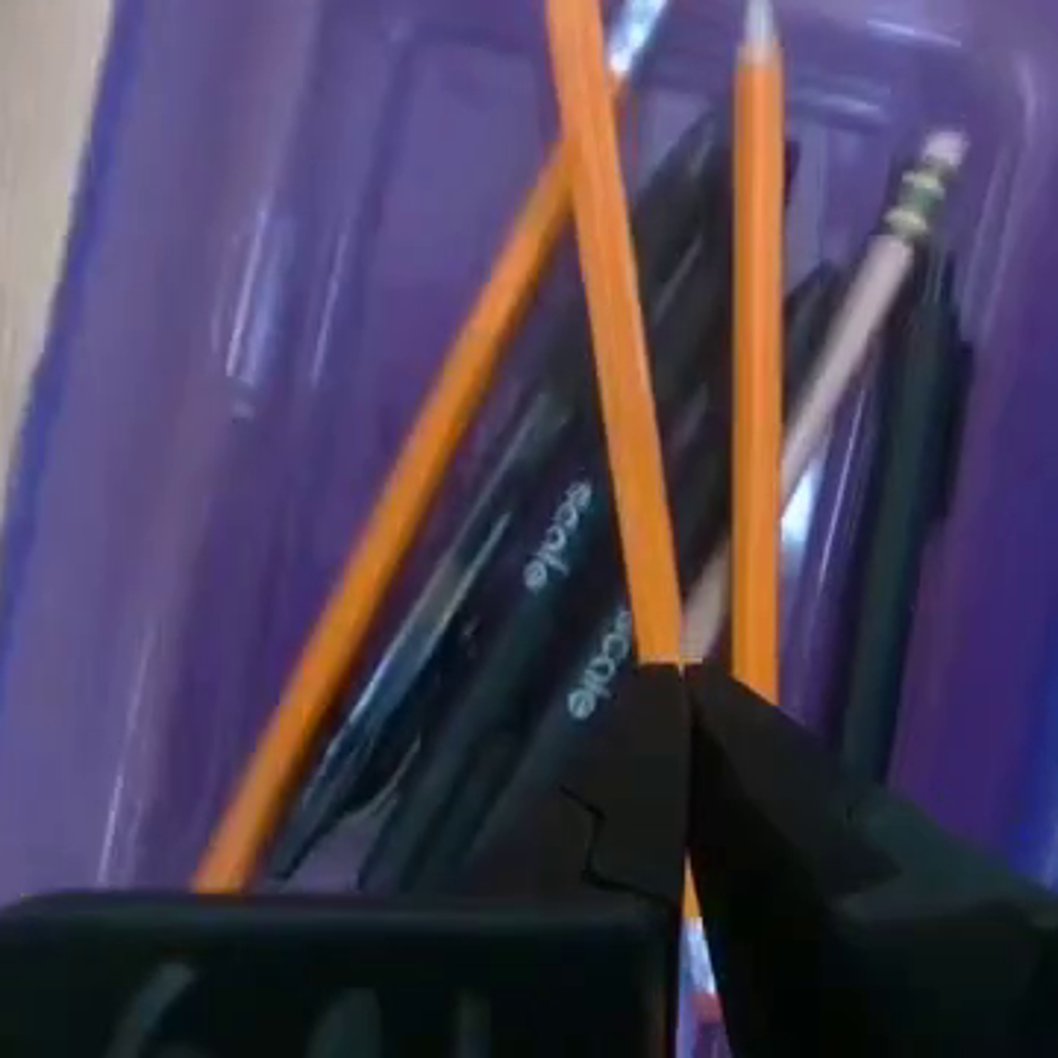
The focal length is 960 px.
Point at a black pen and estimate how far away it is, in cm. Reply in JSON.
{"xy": [927, 371], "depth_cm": 15.1}
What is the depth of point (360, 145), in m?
0.15
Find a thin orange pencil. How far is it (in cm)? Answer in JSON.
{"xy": [756, 72], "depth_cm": 14.0}
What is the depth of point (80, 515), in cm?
15.6
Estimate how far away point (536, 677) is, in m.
0.15
